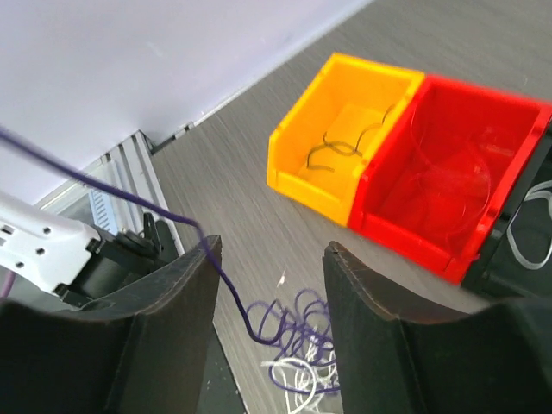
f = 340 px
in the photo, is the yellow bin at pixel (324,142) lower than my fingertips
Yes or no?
No.

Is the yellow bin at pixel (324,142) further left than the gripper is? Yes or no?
no

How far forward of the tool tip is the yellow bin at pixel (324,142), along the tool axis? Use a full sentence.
Along the gripper's pointing direction, the yellow bin at pixel (324,142) lies ahead of the fingertips by 0.276 metres.

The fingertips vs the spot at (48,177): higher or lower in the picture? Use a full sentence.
The fingertips are lower in the picture.

